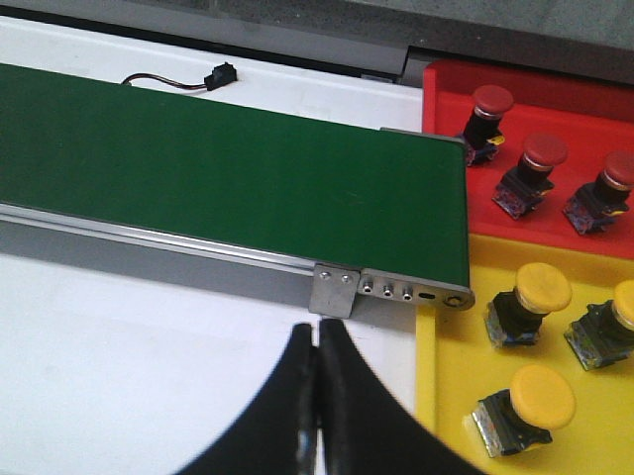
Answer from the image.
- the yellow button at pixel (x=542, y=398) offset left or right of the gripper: Right: 5.1 inches
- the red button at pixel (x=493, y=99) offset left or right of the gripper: Right: 6.4 inches
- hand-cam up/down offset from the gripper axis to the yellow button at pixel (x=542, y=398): Down: 4.9 inches
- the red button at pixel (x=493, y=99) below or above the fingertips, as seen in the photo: Above
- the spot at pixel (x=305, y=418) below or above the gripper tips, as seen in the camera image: Below
